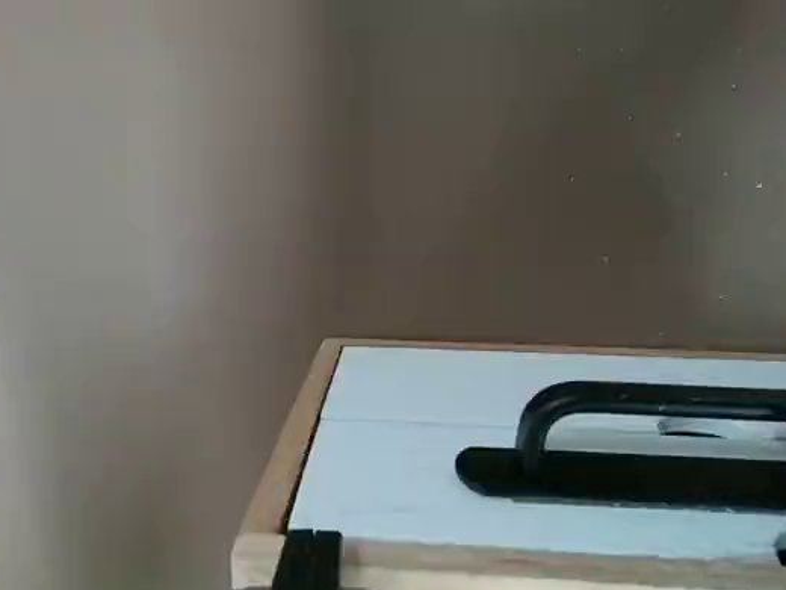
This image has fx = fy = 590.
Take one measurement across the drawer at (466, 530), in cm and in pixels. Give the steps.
Real span ≈ 16.0 cm
Edges: (243, 522), (772, 541)
Span in pixels = √((772 − 243)² + (541 − 522)²) = 529 px
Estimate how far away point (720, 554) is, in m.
0.169
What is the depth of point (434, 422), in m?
0.239
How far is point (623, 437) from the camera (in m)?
0.219
